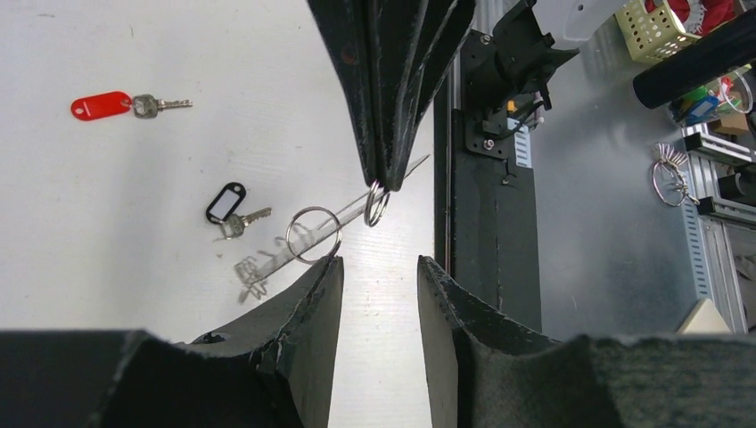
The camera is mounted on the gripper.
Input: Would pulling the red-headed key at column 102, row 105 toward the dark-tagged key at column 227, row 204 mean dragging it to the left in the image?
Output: No
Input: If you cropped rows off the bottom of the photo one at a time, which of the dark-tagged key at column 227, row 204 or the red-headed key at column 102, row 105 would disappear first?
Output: The dark-tagged key
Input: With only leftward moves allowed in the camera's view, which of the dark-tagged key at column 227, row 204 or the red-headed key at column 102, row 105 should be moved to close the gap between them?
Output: The dark-tagged key
